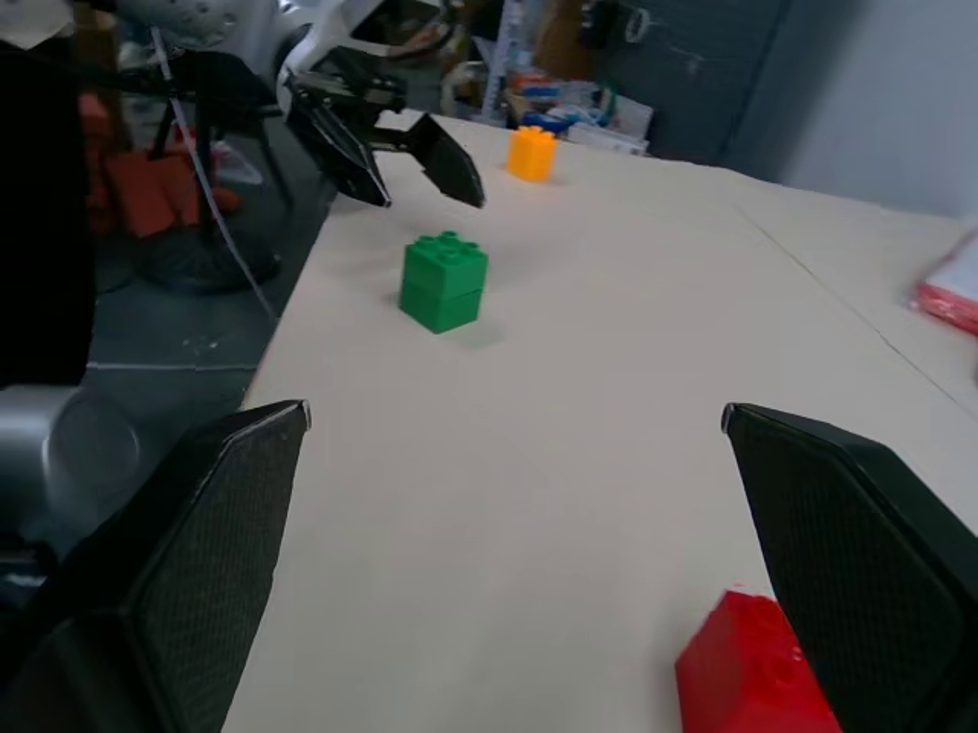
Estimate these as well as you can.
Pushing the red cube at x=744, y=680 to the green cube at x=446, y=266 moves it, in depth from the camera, farther
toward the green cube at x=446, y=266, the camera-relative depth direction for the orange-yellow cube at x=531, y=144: closer
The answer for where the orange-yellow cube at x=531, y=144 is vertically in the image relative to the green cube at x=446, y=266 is up.
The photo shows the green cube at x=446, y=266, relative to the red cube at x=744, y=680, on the left.
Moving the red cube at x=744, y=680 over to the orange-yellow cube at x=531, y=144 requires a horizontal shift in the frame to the left.
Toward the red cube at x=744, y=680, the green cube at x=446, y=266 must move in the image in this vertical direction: down.
